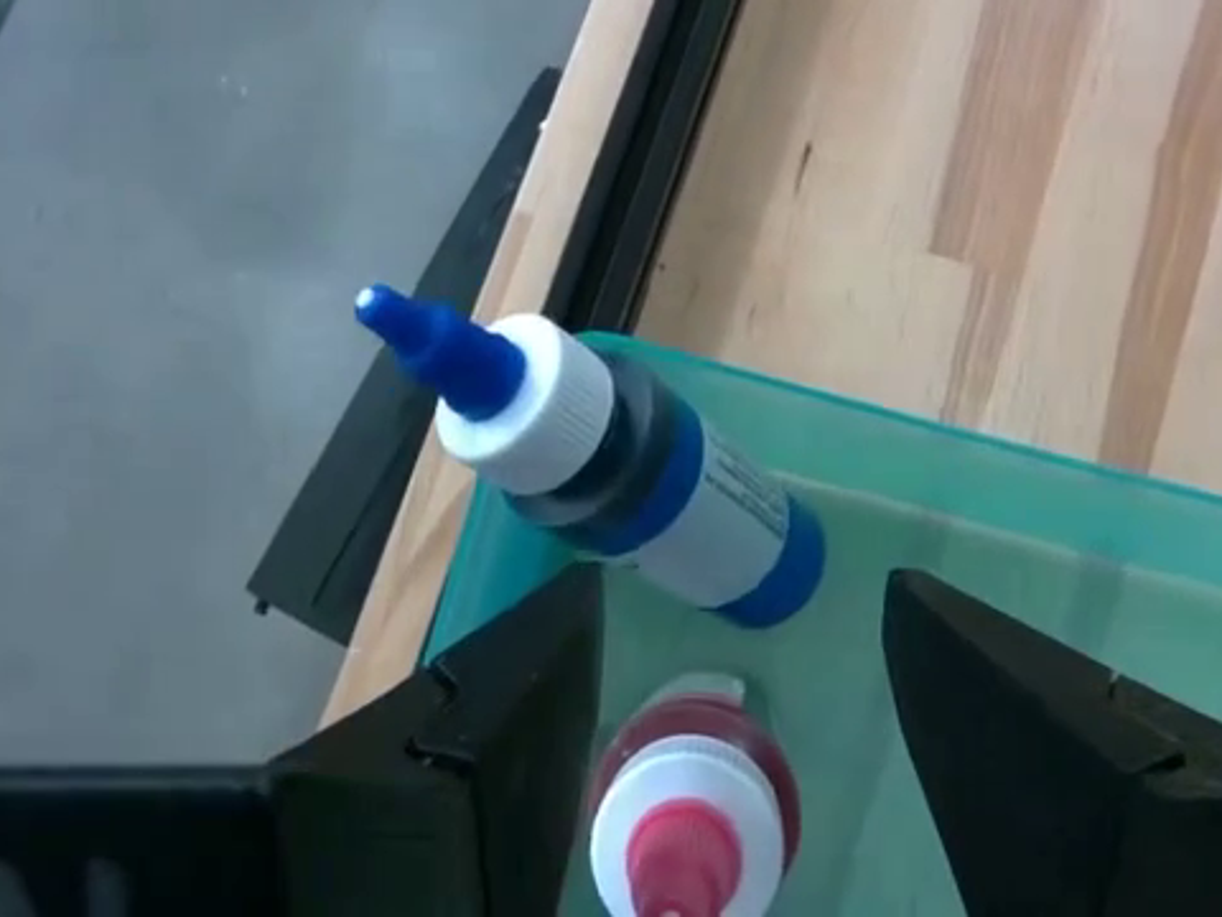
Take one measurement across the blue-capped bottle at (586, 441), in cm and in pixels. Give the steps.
Physical size ≈ 3.1 cm
Endpoints: (541, 523), (632, 361)
Size in the image = √((632 − 541)² + (523 − 361)²) = 186 px
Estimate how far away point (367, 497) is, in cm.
57.1
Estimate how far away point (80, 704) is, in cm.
106.9
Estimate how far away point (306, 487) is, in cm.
57.7
